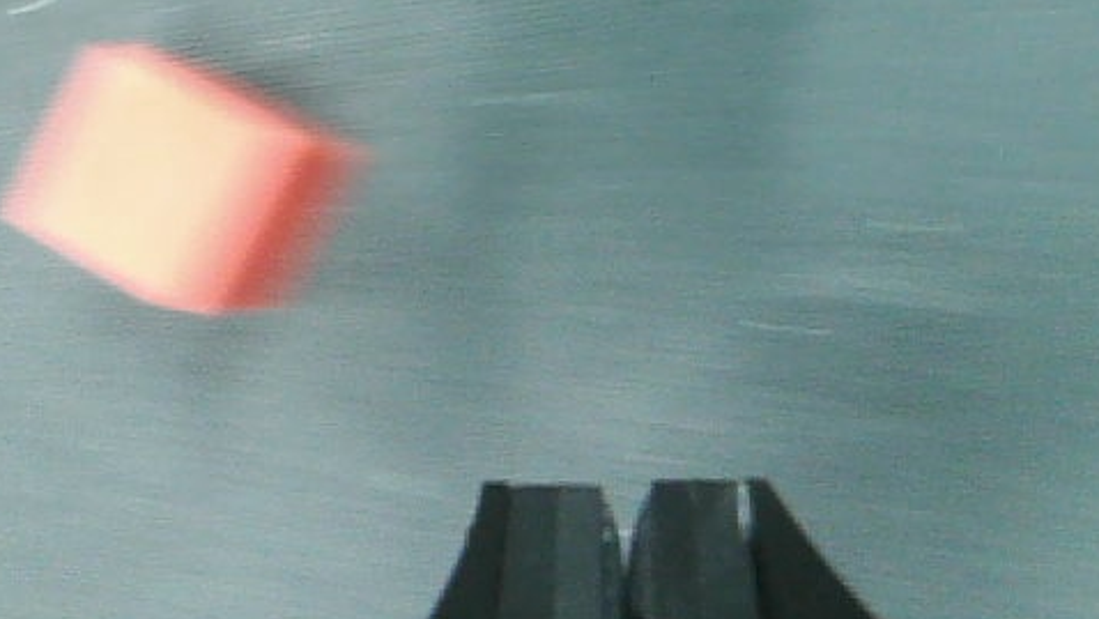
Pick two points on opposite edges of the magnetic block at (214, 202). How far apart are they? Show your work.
True size: about 6.3 cm
Opposite edges: (44, 118), (311, 251)
Apparent size = sqrt((311 - 44)^2 + (251 - 118)^2) = 298 px
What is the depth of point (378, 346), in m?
0.22
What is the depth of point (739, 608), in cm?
9.3
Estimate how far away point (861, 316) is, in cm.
20.8
